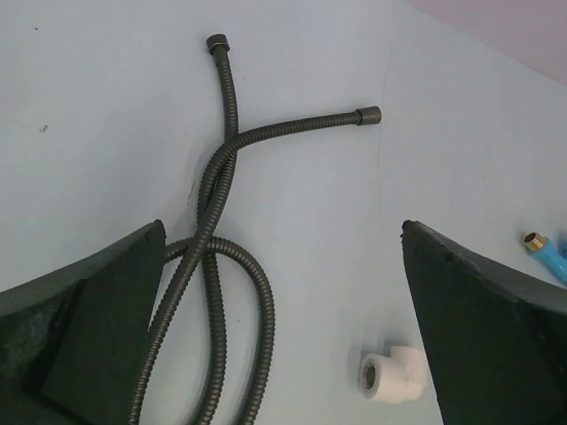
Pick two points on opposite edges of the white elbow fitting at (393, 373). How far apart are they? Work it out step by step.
Actual span ≈ 4.8 cm
Opposite edges: (391, 402), (396, 346)
Apparent span = √((396 − 391)² + (402 − 346)²) = 56 px
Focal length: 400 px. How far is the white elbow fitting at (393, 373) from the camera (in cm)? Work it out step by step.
Depth = focal length × actual span ÷ apparent span = 400 × 4.8 ÷ 56 = 34.3 cm
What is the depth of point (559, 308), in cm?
7.0
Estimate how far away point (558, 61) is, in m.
0.608
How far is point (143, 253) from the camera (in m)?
0.125
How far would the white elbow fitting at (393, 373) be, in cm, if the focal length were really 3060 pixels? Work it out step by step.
Depth = focal length × actual span ÷ apparent span = 3060 × 4.8 ÷ 56 = 262.3 cm
